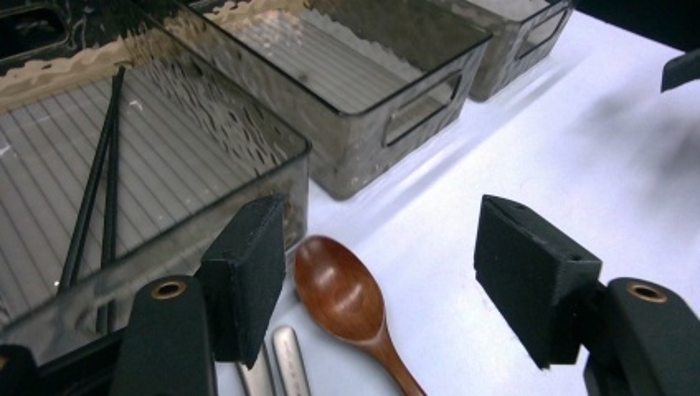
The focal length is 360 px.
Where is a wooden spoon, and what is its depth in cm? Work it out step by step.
Pixel: (339, 289)
Endpoints: (336, 335), (384, 303)
Size in the image = √((384 - 336)² + (335 - 303)²) = 58 px
Actual size ≈ 3.1 cm
Distance from the camera = focal length · actual size / size in the image = 360 · 3.1 / 58 = 19.2 cm
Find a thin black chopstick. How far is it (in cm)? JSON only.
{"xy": [73, 258], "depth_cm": 20.7}
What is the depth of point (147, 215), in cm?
23.2
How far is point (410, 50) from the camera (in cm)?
32.3
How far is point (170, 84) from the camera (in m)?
0.284
